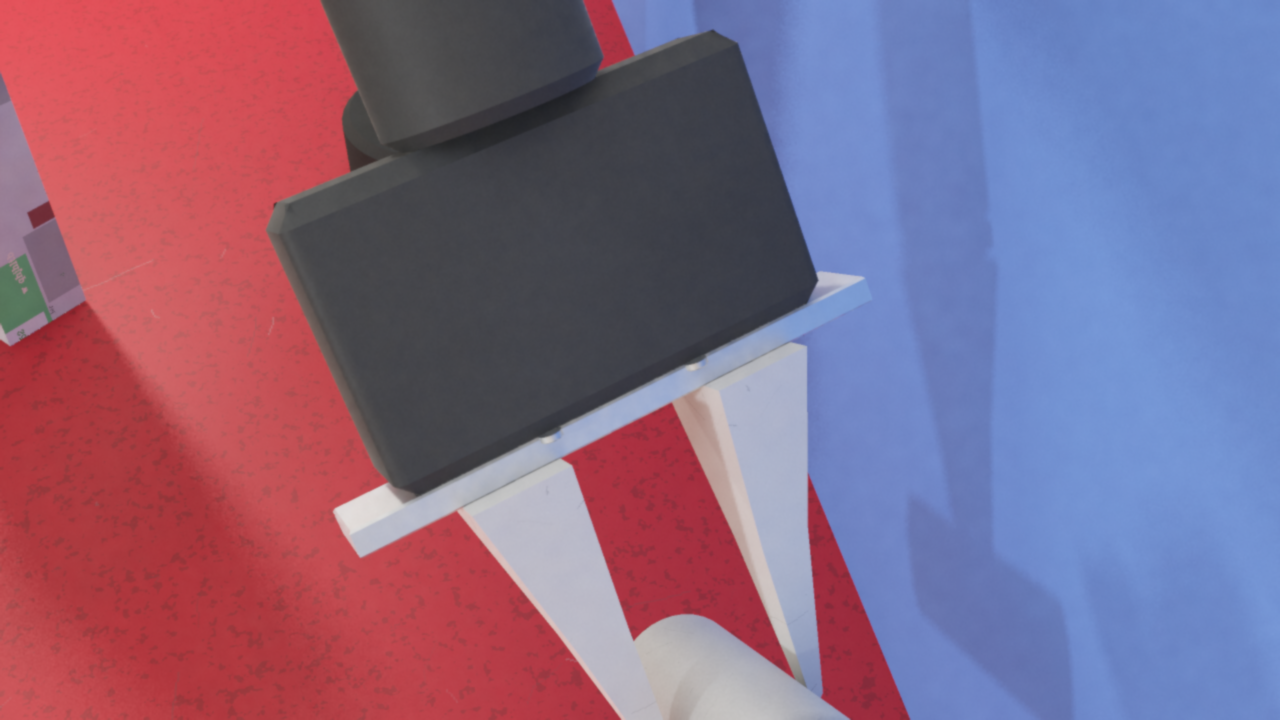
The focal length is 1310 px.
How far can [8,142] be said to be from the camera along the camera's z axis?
0.495 m

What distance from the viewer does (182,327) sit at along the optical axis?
54.4 cm

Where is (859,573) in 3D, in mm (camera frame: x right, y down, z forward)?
(74, 72, 443)

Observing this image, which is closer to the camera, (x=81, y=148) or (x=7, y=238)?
(x=7, y=238)

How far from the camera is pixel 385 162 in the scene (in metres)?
0.244

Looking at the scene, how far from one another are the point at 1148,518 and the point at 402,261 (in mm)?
151

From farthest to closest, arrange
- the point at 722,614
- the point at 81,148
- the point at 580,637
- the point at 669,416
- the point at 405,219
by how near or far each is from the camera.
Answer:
the point at 81,148 > the point at 669,416 > the point at 722,614 > the point at 580,637 > the point at 405,219

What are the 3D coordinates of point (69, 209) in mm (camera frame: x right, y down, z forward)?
(-263, -69, 603)

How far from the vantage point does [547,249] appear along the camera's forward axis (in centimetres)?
25.1

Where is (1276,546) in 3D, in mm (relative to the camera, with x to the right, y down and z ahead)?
(105, 31, 216)

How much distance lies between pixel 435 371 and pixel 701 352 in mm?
57

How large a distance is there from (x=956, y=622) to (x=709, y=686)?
10.2 cm

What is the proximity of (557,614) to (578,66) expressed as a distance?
108 millimetres

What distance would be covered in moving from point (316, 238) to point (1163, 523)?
16.7 centimetres

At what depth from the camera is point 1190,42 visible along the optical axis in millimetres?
220

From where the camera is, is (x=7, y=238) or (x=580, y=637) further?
(x=7, y=238)

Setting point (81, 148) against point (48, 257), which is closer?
point (48, 257)

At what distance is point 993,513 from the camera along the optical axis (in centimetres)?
32.7

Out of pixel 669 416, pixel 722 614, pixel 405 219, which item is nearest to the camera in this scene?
pixel 405 219

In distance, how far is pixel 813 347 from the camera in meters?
0.458

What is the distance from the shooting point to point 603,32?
723 mm

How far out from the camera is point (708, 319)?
10.47 inches

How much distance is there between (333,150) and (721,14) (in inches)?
8.72
